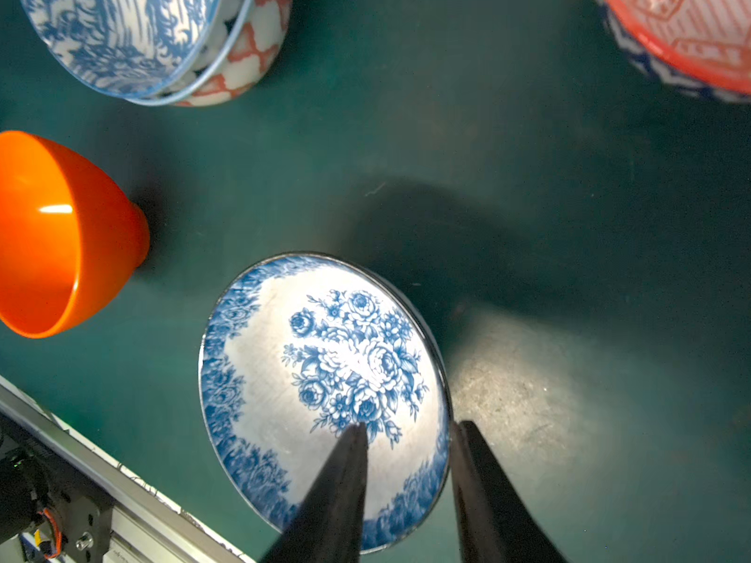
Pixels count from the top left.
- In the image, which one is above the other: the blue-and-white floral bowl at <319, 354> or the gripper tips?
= the blue-and-white floral bowl at <319, 354>
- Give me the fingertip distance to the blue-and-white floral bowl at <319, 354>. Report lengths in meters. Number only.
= 0.081
